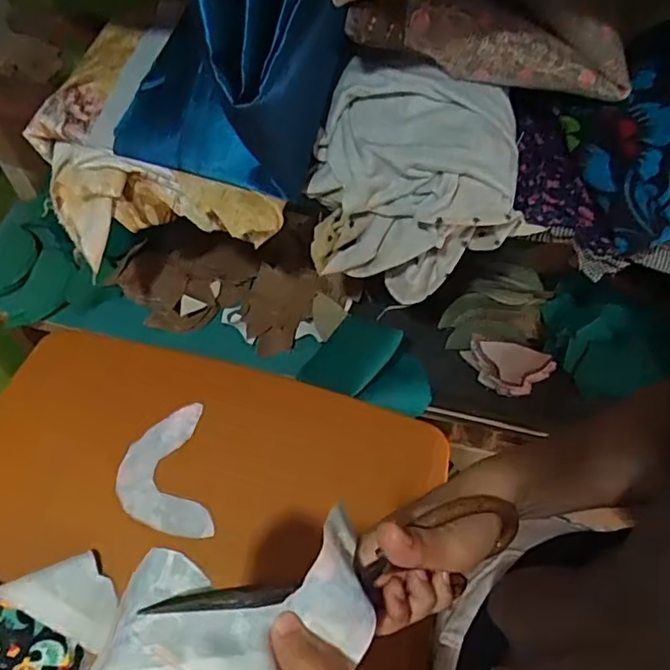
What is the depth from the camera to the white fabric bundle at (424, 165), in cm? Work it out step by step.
Edge pixels: (413, 64), (413, 305)
Actual size across the line of sight: about 23.2 cm
Size in the image = 305 - 64 = 241 px
Focal length: about 580 px
Depth = focal length * actual size / size in the image = 580 * 23.2 / 241 = 55.8 cm
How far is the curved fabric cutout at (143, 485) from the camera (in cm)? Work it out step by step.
Edge pixels: (189, 404), (189, 539)
Actual size across the line of sight: about 13.4 cm
Size in the image = 539 - 404 = 135 px
Depth = focal length * actual size / size in the image = 580 * 13.4 / 135 = 57.6 cm
